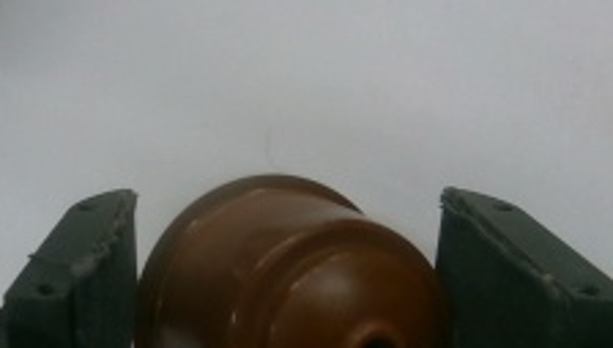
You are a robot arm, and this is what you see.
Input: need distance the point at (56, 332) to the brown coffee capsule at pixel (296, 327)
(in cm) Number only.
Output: 2.8
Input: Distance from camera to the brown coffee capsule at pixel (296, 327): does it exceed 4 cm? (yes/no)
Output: Yes
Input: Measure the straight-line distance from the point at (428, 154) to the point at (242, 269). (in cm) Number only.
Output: 9.1
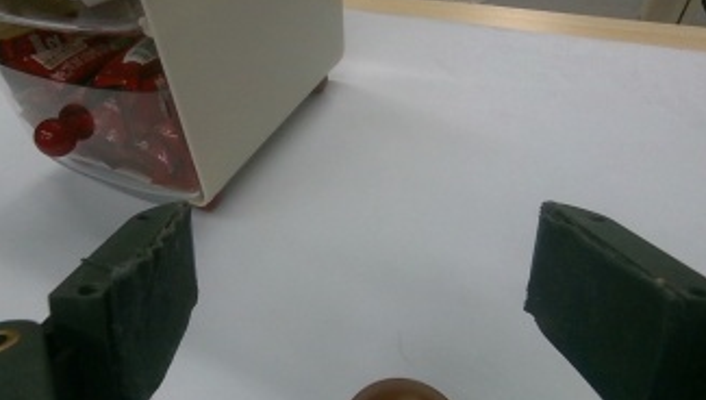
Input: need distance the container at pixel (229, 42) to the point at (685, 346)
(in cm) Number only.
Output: 18.8
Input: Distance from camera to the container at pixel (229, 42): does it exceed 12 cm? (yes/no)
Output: Yes
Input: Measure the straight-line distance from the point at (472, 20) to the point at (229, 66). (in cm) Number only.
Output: 31.6
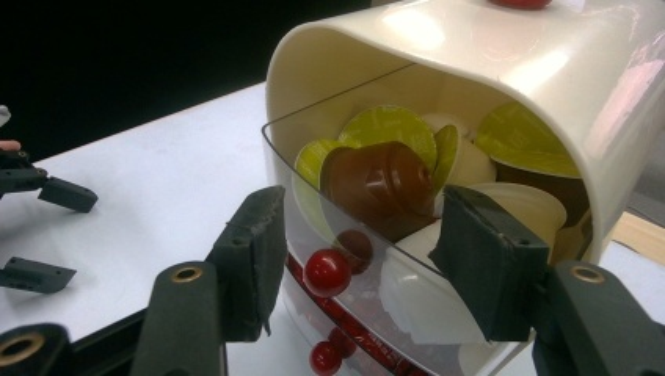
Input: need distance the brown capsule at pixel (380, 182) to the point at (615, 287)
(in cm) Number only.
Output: 8.1
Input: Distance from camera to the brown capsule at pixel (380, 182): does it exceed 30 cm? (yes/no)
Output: No
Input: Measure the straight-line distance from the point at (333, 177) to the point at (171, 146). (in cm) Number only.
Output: 33.4
